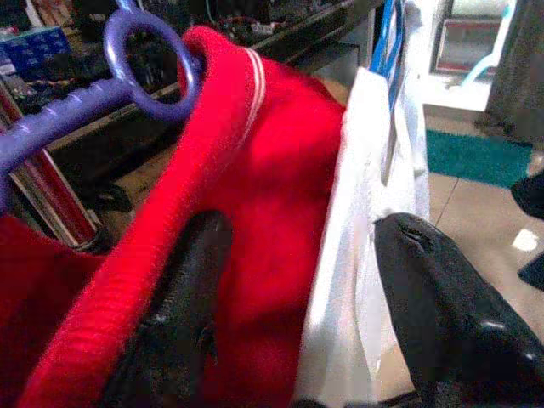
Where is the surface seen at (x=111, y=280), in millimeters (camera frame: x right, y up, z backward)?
(-30, -14, -62)

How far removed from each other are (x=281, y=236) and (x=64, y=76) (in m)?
0.672

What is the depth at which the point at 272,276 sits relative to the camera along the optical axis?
0.121 meters

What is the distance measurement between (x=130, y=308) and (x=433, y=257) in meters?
0.061

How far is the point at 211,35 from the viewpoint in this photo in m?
0.116

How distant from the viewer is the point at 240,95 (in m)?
0.097

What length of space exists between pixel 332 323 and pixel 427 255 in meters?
0.032

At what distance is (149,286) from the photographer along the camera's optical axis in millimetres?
64

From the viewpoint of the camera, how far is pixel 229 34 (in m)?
0.735

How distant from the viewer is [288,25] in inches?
29.85

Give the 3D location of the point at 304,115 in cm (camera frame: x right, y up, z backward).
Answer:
(1.1, 3.2, -12.3)

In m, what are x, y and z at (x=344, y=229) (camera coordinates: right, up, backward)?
(0.020, -0.007, -0.098)

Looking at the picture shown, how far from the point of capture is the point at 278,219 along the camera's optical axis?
12.6cm

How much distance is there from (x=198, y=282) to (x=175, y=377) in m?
0.018

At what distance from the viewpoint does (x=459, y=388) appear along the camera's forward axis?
0.202 ft

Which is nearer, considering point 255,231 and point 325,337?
point 325,337

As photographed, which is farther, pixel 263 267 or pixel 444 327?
pixel 263 267

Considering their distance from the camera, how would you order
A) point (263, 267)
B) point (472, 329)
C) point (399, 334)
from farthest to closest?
point (263, 267)
point (399, 334)
point (472, 329)

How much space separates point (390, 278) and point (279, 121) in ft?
0.205

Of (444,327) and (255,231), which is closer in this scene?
(444,327)

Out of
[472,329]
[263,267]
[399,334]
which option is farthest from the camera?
[263,267]

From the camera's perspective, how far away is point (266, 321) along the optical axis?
11.4cm

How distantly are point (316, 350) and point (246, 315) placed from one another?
3.6 centimetres
